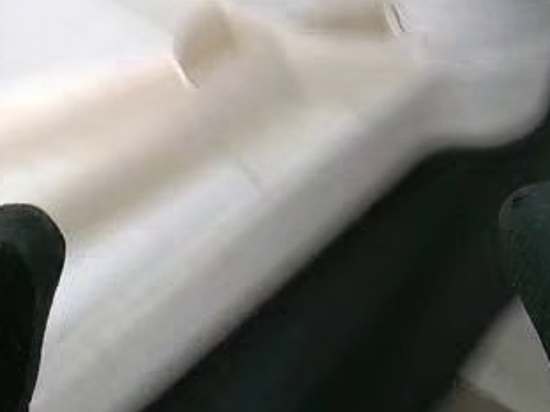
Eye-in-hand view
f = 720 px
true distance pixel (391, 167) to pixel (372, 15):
49 mm.
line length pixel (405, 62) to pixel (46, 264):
157 mm.
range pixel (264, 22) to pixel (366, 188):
62 mm.
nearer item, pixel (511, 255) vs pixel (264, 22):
Pixel (511, 255).
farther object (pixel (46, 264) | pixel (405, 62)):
Pixel (405, 62).
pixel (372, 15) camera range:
222 mm.
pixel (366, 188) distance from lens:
232 mm.
